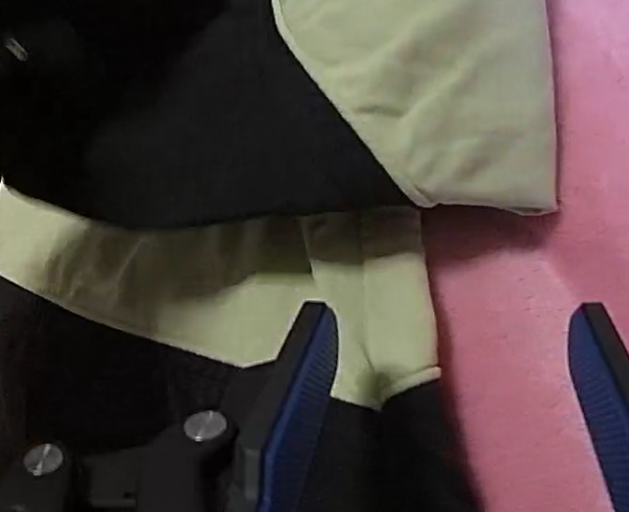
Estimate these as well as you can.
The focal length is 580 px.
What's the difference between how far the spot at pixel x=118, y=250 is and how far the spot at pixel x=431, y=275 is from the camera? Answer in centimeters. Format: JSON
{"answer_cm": 6.9}
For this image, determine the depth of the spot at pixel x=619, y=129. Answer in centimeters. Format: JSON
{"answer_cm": 14.3}
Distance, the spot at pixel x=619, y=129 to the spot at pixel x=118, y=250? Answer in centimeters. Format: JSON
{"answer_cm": 19.2}
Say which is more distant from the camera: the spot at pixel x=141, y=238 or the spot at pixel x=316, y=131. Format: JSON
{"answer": "spot at pixel x=141, y=238"}
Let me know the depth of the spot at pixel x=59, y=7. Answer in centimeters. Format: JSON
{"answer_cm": 17.6}
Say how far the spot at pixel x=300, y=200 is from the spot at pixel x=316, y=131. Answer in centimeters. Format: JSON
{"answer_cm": 2.2}
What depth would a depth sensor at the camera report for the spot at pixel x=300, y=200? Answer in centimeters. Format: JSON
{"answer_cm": 16.2}
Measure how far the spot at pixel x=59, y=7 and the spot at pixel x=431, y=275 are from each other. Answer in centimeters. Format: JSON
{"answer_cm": 15.6}
